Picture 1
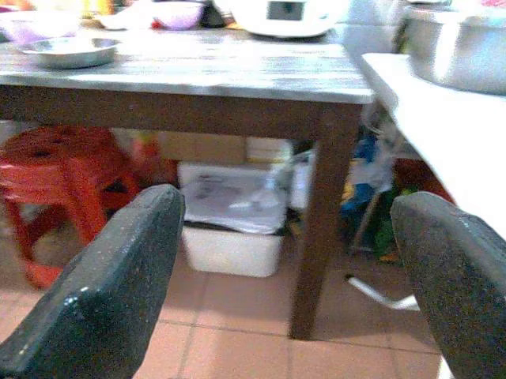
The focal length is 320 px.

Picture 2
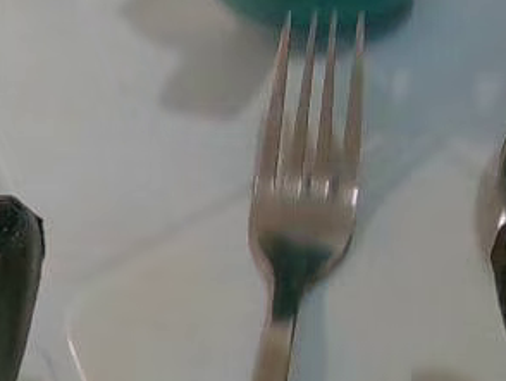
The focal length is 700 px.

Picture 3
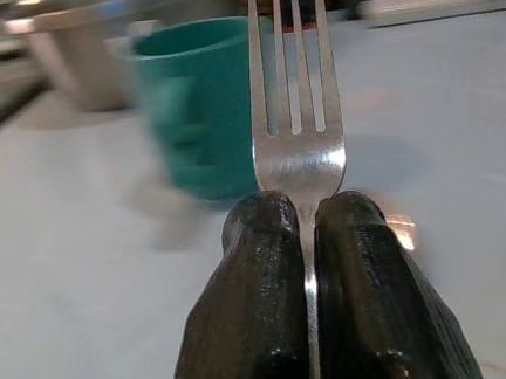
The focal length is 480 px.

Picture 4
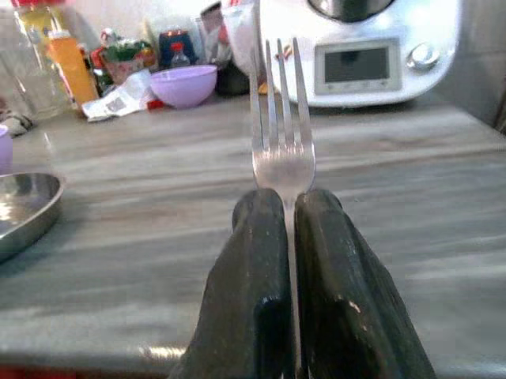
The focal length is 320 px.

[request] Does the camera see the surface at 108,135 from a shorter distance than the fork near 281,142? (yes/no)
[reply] no
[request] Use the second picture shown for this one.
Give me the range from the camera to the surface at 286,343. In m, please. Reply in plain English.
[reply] Approximately 0.127 m.
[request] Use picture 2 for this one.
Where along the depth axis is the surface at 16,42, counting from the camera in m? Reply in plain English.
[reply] 0.223 m, roughly.
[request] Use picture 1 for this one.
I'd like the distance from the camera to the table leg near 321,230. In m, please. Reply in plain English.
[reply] That's 0.634 m.
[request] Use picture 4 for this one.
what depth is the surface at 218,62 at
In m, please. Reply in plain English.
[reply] 0.683 m or so.
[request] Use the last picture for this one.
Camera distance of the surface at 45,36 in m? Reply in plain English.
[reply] Close to 0.710 m.
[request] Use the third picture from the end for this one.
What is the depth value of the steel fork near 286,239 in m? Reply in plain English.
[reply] I'd estimate 0.144 m.
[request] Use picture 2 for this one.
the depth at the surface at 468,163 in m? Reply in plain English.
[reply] Around 0.163 m.
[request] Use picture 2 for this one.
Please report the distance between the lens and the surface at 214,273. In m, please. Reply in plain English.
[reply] Approximately 0.142 m.
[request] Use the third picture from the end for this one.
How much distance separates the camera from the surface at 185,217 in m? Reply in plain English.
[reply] About 0.154 m from the camera.
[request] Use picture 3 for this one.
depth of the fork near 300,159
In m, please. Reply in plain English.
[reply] Close to 0.115 m.
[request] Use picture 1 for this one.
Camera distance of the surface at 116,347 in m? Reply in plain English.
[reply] Roughly 0.063 m.
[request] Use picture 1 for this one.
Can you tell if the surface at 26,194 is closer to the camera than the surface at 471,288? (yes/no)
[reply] no
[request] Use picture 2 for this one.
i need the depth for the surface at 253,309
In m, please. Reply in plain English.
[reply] Around 0.134 m.
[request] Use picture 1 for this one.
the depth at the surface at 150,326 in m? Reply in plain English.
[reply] I'd estimate 0.078 m.
